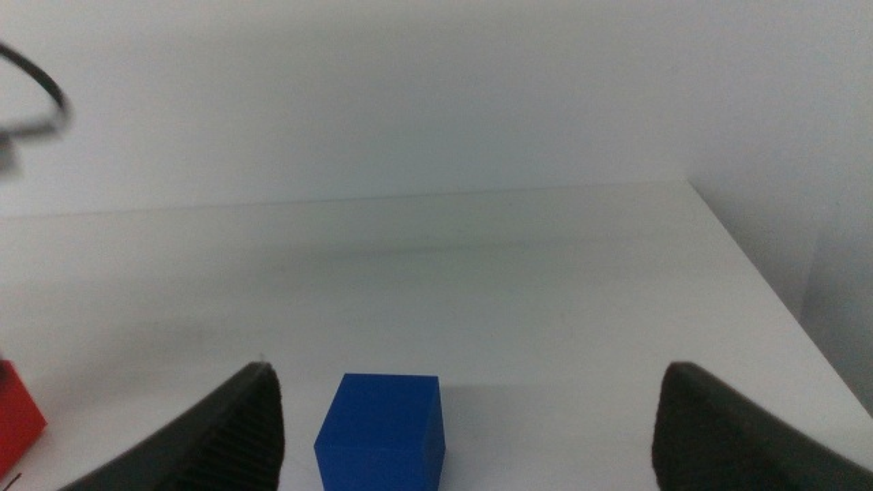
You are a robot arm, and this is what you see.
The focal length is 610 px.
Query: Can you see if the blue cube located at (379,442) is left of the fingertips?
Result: Yes.
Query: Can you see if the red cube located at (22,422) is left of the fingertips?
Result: Yes.
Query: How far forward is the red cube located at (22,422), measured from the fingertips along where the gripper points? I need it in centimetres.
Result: 19.6 centimetres.
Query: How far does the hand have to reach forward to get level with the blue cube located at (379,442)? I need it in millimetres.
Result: 129 millimetres.
